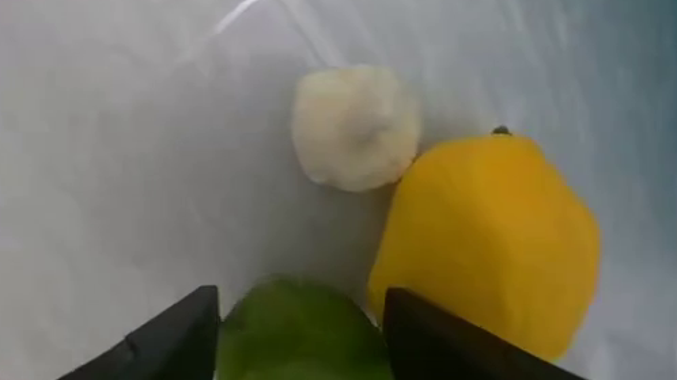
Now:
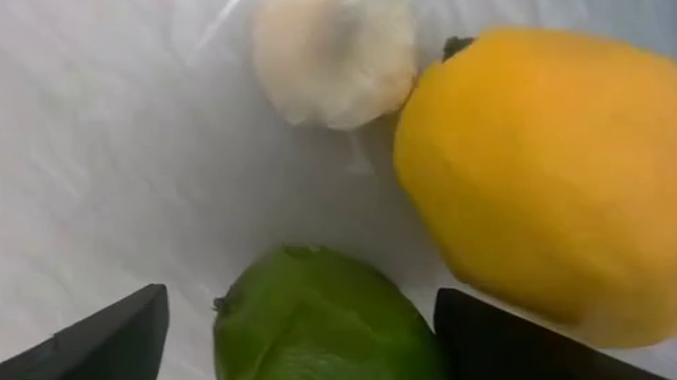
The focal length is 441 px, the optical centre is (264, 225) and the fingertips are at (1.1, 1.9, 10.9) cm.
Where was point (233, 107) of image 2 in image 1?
[261, 159]
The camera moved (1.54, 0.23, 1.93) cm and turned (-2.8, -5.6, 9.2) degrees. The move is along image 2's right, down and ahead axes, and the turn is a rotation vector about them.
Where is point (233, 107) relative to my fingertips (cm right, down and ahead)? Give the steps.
In image 1: (261, 159)
Lens distortion: small
Without the rotation = (261, 159) rotated by (2.8, 5.6, -9.2) degrees = (292, 135)
Shift in x = 292 - 233 = 59 px
Pixels from centre = 292 - 264 = 28 px
Depth = (focal length * move right - pixels from centre * move ahead) / shift = (441 * 1.54 - 28 * 1.93) / 59 = (679.14 - 54.04) / 59 = 625.1 / 59 = 10.6 cm
Right of the camera = (x - centre x) * depth / focal length = (233 - 264) * 10.6 / 441 = -0.7 cm
Down from the camera = (y - centre y) * depth / focal length = (107 - 225) * 10.6 / 441 = -2.8 cm
Offset = (right, down, depth) - fingertips = (-0.7, -2.8, 10.6) - (1.1, 1.9, 10.9) = (-1.8, -4.7, -0.3) cm
Between the fingers? no
